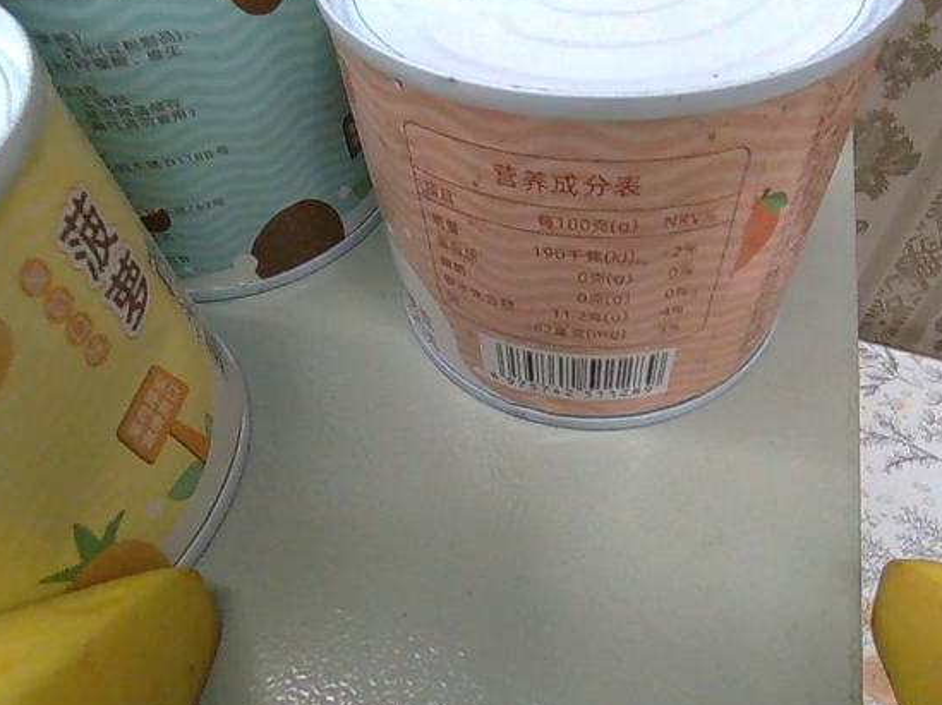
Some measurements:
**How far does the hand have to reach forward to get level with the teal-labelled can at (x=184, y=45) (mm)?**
32 millimetres from the fingertips.

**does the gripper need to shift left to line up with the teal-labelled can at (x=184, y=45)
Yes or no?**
yes

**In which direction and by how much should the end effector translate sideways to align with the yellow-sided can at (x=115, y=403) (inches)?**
Approximately 2.0 inches to the left.

